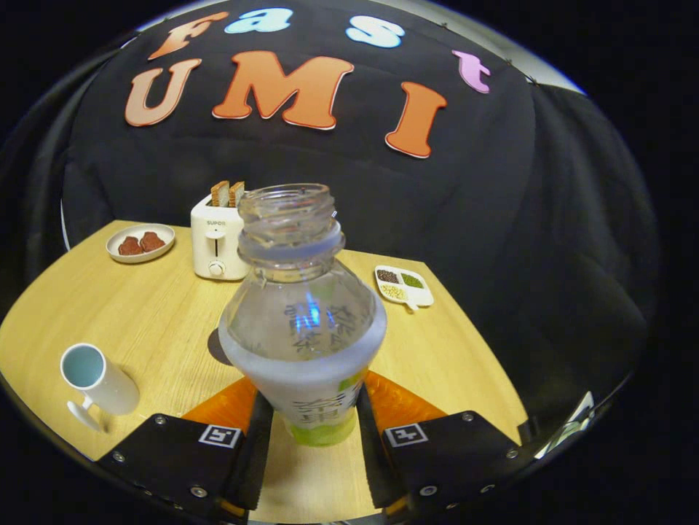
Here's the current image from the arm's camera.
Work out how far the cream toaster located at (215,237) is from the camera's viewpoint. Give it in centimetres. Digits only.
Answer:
36.3
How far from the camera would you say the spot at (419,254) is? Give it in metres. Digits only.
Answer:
0.776
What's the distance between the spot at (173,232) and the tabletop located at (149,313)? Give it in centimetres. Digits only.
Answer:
32.3
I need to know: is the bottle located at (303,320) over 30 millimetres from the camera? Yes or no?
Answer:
yes
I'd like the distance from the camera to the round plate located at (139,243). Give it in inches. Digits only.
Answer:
17.8
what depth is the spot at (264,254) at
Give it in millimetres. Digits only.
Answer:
66
